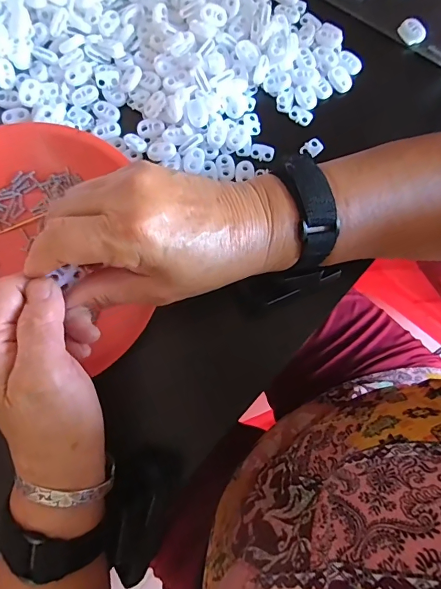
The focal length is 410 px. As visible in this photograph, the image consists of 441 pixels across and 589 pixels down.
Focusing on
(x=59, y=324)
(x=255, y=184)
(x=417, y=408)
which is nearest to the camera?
(x=59, y=324)

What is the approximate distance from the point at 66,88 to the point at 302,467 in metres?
0.359

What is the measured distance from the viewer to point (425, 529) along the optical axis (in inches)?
8.69

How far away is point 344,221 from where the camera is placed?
25.0 cm

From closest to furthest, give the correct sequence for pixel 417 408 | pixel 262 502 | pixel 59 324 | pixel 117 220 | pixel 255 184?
pixel 117 220 → pixel 59 324 → pixel 255 184 → pixel 417 408 → pixel 262 502

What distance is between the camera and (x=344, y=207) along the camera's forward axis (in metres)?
0.250

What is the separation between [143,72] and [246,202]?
0.174m

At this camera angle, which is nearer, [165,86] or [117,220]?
[117,220]

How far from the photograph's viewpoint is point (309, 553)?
0.253 meters

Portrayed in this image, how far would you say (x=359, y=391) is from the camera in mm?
416

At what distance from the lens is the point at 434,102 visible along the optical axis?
0.369 meters

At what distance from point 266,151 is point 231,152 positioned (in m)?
0.029

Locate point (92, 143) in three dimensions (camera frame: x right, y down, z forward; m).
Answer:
(-0.095, -0.112, 0.298)

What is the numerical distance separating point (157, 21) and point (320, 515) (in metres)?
0.383

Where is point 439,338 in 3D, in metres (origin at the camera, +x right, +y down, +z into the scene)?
(0.336, 0.065, 0.645)

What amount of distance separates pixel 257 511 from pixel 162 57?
0.375m

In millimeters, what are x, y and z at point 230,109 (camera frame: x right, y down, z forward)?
(8, -153, 333)

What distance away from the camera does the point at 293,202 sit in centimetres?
24.1

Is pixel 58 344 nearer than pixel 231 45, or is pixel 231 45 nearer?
pixel 58 344

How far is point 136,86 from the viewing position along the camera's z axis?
328 mm

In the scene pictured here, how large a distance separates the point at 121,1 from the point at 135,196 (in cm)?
24.5

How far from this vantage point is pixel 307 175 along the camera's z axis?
9.72 inches

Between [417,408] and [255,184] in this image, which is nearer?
[255,184]
